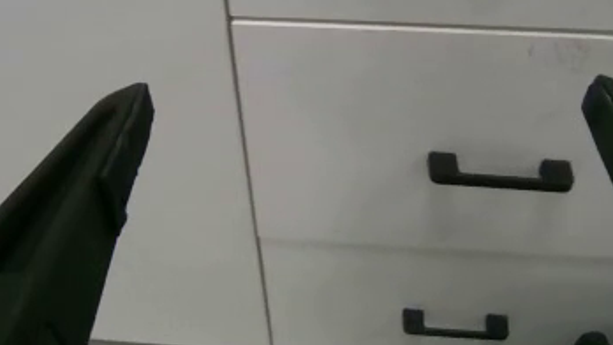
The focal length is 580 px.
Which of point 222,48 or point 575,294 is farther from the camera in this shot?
point 575,294

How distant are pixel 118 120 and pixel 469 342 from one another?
514mm

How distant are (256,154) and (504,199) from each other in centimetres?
18.7

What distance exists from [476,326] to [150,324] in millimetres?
316

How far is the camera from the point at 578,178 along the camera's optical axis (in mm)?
402

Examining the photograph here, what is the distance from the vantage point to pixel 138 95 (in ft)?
0.401

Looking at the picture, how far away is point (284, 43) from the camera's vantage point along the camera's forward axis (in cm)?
34.9

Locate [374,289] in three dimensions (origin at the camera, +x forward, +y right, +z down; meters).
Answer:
(0.514, 0.060, 0.103)

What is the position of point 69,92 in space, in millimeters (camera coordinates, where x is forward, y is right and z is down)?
(393, -160, -55)

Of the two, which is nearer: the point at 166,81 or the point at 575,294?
the point at 166,81

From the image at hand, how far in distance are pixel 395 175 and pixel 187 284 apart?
23.0 centimetres

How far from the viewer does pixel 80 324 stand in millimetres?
95

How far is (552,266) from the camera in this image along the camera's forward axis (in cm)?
47.2

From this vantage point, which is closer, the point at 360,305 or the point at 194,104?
the point at 194,104

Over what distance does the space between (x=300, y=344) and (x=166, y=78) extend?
12.83 inches

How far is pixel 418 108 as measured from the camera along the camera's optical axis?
1.225 ft

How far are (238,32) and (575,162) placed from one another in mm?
246

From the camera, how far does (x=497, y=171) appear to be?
40.5 centimetres

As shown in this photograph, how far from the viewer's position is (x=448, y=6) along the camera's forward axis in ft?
1.055

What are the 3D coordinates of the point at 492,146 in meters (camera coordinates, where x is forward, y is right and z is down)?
(0.390, 0.128, -0.018)

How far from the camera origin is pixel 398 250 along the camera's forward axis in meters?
0.475
